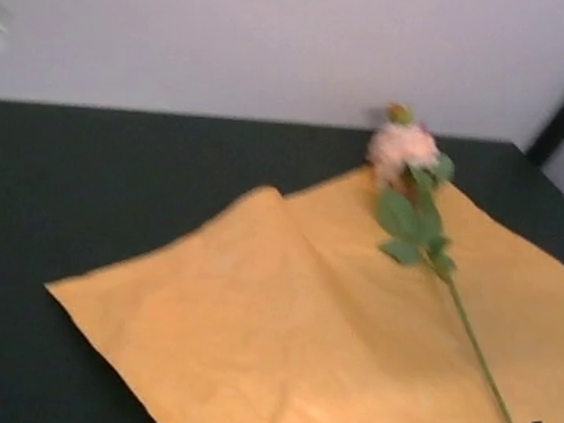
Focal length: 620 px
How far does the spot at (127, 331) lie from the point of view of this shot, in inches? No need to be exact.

17

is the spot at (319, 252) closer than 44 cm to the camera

no

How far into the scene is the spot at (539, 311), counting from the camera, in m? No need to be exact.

0.64

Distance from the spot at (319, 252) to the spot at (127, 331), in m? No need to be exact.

0.21

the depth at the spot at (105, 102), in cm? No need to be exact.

62

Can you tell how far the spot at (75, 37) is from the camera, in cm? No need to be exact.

57

